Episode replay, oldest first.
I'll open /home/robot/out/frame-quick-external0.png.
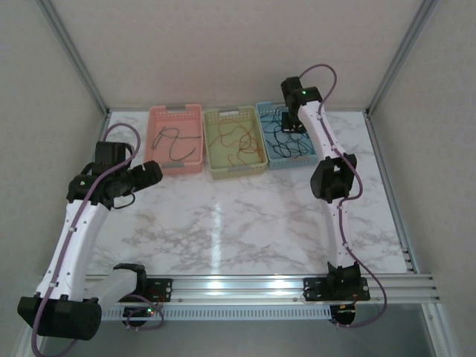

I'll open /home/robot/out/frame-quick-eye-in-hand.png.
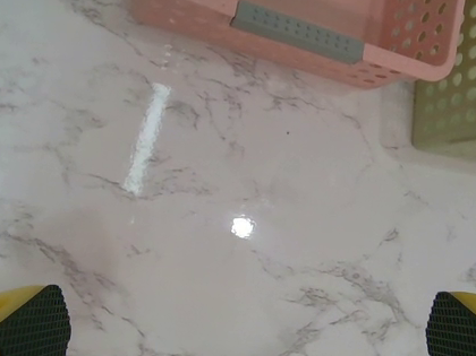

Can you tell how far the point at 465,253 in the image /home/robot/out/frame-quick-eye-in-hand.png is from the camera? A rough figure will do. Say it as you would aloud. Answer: Thirty-seven centimetres
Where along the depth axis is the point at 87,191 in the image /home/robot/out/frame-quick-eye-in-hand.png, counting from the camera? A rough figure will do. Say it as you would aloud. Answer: Twenty-nine centimetres
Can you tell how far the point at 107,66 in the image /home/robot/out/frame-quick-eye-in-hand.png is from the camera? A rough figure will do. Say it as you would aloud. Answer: Thirty centimetres
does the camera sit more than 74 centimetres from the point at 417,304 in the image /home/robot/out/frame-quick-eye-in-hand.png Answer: No
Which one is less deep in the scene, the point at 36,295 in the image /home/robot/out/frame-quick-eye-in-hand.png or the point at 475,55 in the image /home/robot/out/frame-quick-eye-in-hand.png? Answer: The point at 36,295 in the image /home/robot/out/frame-quick-eye-in-hand.png
